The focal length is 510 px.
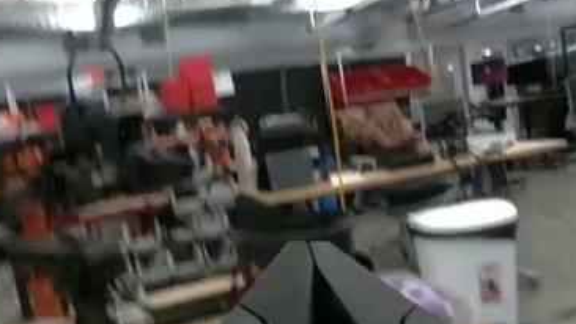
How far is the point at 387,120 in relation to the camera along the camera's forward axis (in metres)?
3.60

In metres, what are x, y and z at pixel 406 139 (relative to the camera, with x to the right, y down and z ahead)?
(0.812, -0.155, 3.561)

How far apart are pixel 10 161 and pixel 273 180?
131.5 centimetres

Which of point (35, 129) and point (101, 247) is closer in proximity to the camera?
point (101, 247)

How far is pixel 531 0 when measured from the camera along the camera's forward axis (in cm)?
531.1

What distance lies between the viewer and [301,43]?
4.95 m

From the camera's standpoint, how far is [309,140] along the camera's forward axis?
2498 mm

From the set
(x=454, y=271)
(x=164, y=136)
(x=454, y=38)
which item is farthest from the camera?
(x=454, y=38)

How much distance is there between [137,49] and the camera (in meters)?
4.75

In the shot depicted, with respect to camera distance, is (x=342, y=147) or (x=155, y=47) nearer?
(x=342, y=147)

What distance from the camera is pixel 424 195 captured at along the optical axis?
325.0 centimetres

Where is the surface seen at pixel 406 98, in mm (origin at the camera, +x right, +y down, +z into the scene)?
(1124, -606, 4938)

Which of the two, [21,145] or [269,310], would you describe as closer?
[269,310]

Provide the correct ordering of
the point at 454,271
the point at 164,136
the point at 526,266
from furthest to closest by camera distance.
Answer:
the point at 526,266 > the point at 164,136 > the point at 454,271

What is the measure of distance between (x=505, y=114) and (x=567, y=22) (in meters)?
1.14

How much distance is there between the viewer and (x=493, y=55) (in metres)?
5.19

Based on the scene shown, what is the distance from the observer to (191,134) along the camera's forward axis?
2337 mm

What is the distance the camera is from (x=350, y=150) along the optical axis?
11.268ft

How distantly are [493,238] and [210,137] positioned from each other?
1.30 meters

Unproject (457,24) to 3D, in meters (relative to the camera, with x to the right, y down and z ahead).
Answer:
(1.691, -1.383, 5.234)

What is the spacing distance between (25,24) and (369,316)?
4868 millimetres

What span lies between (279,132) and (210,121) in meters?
0.34

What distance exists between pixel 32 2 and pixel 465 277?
389.3 cm
